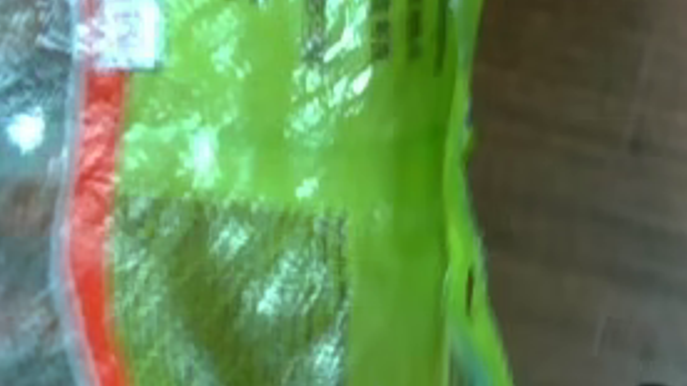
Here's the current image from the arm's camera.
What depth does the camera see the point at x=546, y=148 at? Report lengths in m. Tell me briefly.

0.141 m from the camera.

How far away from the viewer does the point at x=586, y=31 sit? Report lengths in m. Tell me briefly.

About 0.132 m.

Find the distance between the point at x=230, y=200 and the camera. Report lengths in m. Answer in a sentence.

That's 0.128 m.

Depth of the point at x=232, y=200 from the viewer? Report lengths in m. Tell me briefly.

Roughly 0.128 m.

